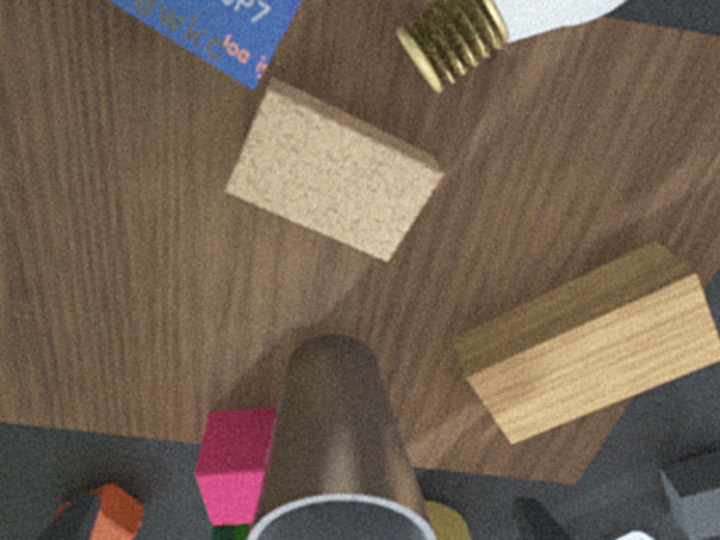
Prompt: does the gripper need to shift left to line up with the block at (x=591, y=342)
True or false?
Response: false

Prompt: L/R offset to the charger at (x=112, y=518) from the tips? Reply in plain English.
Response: To line the gripper up with the charger at (x=112, y=518), it needs to move 119 millimeters to the left.

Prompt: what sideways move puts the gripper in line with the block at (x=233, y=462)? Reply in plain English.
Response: Measured left/right from the fingertips, the block at (x=233, y=462) sits 37 millimeters to the left.

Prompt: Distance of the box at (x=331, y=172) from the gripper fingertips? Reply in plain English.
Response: The distance separating the box at (x=331, y=172) from the fingertips is 117 millimeters.

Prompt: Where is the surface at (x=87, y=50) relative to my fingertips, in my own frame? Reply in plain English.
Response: The fingertips will meet the surface at (x=87, y=50) after a gripper-frame move of 83 millimeters to the left, 78 millimeters up and 134 millimeters forward.

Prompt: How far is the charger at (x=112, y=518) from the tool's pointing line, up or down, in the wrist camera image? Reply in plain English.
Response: In the gripper frame, the vertical correction needed to align with the charger at (x=112, y=518) is 183 millimeters down.

